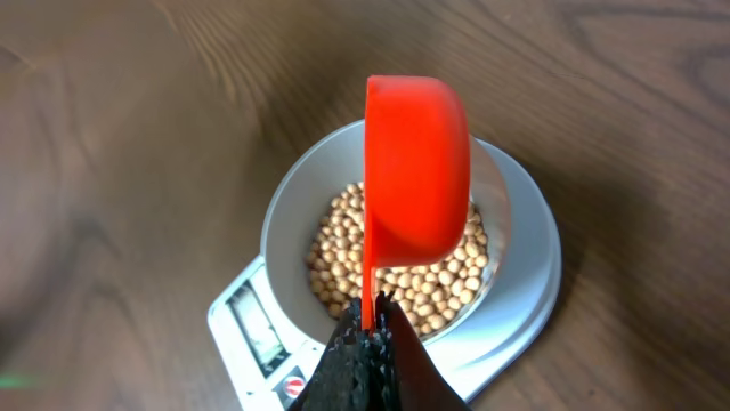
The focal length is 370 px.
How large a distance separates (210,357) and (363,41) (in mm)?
309

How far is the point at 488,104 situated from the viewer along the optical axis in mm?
278

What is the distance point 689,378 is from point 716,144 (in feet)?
0.432

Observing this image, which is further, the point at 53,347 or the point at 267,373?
the point at 53,347

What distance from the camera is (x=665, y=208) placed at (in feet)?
0.670

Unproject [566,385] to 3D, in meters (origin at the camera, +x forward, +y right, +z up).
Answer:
(0.185, 0.103, -0.092)

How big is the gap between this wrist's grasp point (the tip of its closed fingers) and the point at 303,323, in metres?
0.078

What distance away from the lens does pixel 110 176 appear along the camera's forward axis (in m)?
0.421

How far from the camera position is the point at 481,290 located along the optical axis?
0.153 metres

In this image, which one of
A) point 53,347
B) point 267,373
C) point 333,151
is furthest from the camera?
point 53,347

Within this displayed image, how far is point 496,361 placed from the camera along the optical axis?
0.592 ft

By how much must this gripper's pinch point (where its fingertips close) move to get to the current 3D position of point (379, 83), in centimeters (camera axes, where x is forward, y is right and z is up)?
(1.8, 0.6, 7.1)

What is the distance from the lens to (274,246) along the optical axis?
7.51 inches

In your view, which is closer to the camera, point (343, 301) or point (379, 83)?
point (379, 83)

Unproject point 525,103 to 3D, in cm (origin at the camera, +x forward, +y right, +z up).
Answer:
(26.7, 11.9, 7.3)

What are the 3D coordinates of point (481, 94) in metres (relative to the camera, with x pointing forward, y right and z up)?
(0.284, 0.093, 0.084)

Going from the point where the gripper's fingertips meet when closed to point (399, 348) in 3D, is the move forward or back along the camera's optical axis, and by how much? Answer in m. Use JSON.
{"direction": "back", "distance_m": 0.024}

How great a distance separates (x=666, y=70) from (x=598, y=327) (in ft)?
0.580

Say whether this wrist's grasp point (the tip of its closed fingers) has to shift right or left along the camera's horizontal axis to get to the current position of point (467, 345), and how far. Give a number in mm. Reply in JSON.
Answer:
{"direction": "right", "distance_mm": 51}

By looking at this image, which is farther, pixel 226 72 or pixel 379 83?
pixel 226 72

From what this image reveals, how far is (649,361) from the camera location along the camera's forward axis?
178 mm

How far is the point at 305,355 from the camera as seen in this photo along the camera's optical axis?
220 mm

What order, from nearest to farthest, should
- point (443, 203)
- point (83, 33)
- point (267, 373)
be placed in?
point (443, 203), point (267, 373), point (83, 33)

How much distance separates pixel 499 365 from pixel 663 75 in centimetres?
21.6

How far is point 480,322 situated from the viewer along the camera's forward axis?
17.7 centimetres

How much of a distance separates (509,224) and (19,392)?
1.397ft

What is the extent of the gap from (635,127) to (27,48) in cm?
93.1
